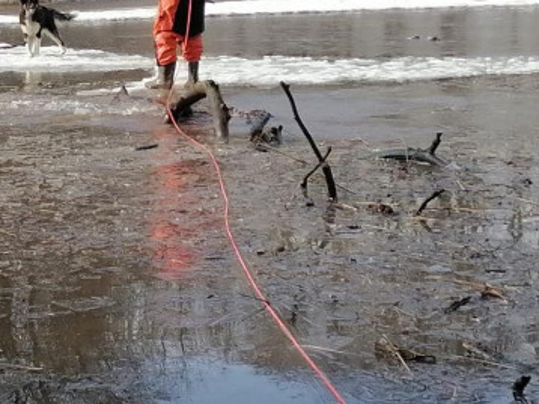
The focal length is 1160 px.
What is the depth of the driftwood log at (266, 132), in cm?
788.3
